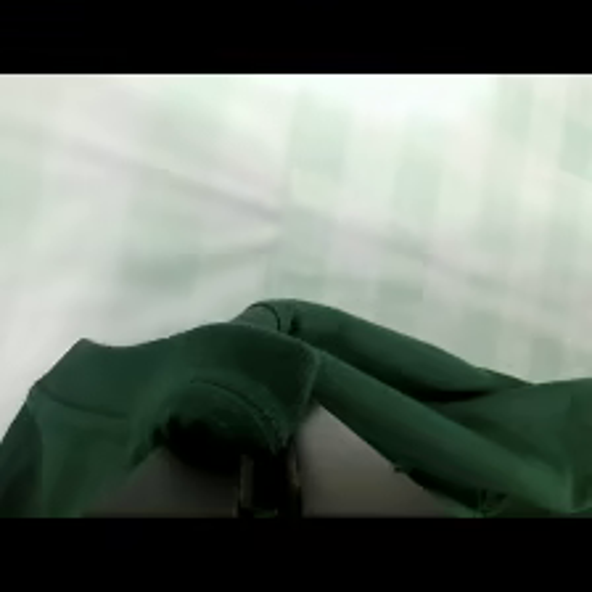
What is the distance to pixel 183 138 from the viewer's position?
0.998ft

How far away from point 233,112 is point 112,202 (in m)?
0.081

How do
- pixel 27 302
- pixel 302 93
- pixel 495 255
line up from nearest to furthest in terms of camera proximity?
pixel 27 302
pixel 302 93
pixel 495 255

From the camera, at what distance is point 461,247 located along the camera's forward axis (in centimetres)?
41.3

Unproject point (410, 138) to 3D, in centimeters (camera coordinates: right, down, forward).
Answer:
(8.3, -10.3, 38.9)

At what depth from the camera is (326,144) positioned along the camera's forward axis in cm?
35.2

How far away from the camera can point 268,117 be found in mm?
331

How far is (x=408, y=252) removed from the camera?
15.21 inches

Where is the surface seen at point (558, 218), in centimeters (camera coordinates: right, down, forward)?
(21.1, -6.6, 47.3)

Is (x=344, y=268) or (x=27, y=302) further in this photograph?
(x=344, y=268)

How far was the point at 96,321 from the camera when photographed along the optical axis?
0.920ft

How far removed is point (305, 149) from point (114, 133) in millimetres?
106

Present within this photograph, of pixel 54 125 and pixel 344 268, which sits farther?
pixel 344 268

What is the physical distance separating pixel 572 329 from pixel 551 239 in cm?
7.2

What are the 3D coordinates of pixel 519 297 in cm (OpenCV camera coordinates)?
(17.1, -0.6, 44.6)

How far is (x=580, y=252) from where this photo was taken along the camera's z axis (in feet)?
1.598

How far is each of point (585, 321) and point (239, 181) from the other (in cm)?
31.8

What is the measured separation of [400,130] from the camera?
1.258 ft

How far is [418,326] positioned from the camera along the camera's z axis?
391 mm

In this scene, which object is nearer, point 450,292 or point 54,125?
point 54,125

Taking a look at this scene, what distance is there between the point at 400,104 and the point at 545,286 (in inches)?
7.15

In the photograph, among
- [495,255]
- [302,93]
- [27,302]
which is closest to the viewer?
[27,302]

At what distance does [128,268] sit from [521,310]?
29.0 centimetres
